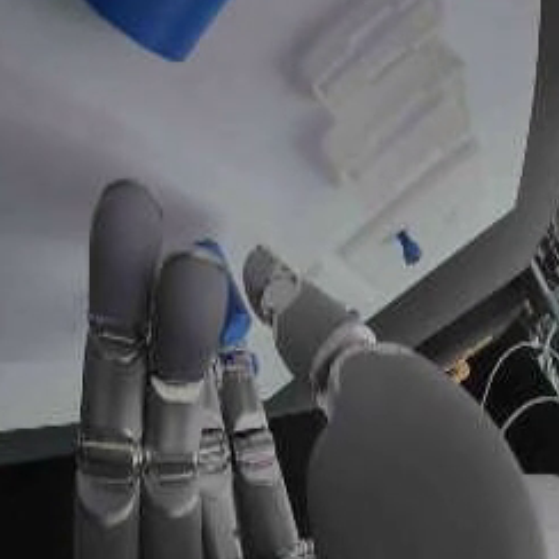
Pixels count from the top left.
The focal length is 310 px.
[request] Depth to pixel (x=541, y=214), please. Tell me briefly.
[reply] Estimated at 338 millimetres.
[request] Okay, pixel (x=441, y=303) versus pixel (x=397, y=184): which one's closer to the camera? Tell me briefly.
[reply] Should be pixel (x=397, y=184).
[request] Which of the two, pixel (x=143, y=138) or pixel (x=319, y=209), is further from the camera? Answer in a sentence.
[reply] I think pixel (x=319, y=209).
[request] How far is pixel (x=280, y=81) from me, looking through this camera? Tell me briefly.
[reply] 113 millimetres.
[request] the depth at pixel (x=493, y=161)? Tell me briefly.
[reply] Depth: 199 millimetres.
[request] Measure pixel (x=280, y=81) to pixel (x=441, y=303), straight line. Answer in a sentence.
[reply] It's about 451 millimetres.
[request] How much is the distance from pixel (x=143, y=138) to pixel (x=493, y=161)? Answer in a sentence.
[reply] They're about 229 millimetres apart.
